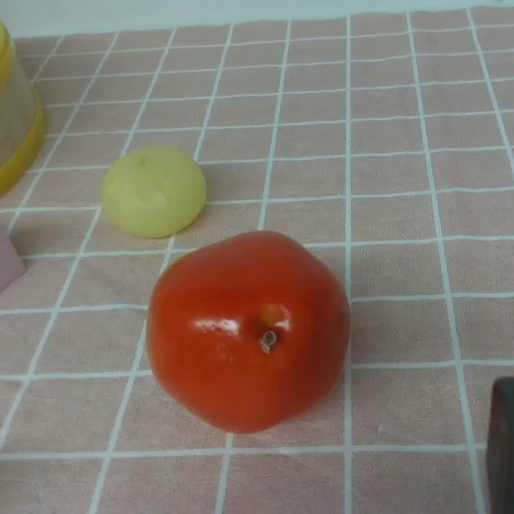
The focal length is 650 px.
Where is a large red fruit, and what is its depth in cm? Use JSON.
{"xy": [250, 308], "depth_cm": 22.0}
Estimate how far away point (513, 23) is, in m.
0.506
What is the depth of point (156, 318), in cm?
23.4
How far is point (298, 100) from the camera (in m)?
0.452
